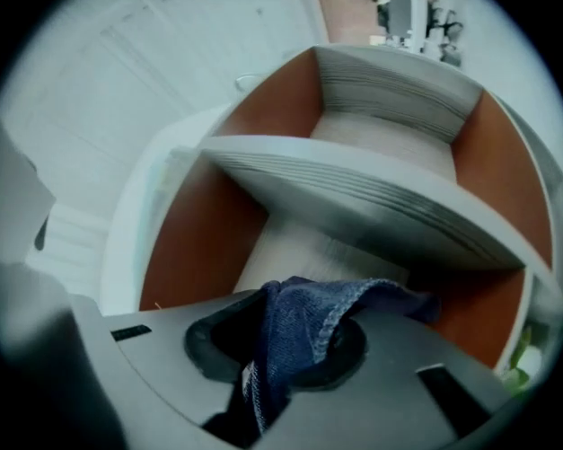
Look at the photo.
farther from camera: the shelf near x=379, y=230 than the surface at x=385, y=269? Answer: No.
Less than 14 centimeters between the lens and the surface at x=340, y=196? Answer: Yes.
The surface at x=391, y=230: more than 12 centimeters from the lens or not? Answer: No.
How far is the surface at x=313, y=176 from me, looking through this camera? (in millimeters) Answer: 62 millimeters, roughly.
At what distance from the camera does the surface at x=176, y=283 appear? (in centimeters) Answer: Maybe 9.7 centimeters.
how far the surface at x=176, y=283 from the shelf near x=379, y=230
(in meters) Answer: Somewhere around 0.165 meters.
